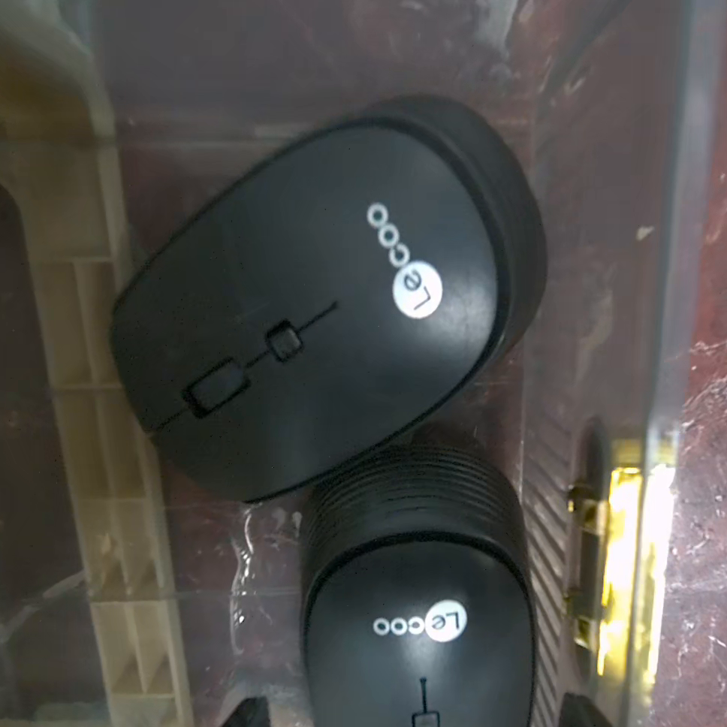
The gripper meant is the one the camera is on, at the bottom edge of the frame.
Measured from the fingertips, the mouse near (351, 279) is 0.078 meters away.
